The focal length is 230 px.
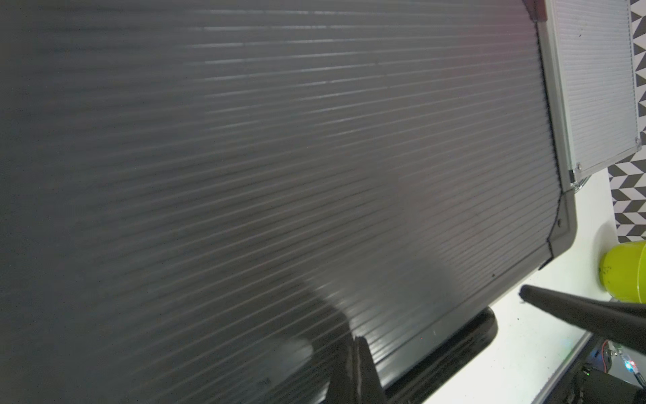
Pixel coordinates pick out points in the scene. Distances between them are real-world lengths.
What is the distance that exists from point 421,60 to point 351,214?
72mm

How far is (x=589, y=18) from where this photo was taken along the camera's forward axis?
171mm

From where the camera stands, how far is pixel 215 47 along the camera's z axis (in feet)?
0.216

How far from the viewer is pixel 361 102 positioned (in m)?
0.088

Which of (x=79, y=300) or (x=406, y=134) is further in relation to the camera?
(x=406, y=134)

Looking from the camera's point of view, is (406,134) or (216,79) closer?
(216,79)

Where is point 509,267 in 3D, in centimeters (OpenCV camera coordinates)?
(11.3, 3.6, 14.2)

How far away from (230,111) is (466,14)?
13.0 centimetres

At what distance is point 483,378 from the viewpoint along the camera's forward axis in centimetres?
26.3

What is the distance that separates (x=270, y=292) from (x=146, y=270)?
0.120 ft

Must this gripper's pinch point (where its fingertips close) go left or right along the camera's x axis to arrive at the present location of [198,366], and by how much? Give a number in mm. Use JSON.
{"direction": "left", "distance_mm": 42}

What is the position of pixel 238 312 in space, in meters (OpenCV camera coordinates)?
(-0.031, 0.034, 0.076)

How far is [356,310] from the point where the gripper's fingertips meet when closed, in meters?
0.014

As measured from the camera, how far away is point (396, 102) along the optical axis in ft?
0.314

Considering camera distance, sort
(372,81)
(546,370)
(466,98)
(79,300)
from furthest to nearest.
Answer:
(546,370) > (466,98) > (372,81) > (79,300)

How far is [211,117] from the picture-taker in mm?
67

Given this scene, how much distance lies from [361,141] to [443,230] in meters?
0.062

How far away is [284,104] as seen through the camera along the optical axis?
75 millimetres

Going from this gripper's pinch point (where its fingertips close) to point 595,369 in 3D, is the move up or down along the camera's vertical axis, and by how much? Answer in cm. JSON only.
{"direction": "down", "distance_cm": 17.7}

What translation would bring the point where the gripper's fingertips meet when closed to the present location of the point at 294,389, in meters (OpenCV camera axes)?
(-0.014, 0.016, -0.007)

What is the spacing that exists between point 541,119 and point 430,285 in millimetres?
133

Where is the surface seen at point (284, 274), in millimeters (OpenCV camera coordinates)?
(-16, 23, 80)

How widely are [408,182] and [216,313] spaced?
88mm

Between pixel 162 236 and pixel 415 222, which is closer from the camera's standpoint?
pixel 162 236

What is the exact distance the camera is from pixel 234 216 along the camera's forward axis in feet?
0.235

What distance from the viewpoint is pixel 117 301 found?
62mm

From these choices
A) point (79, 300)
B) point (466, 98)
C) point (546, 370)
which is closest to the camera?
point (79, 300)
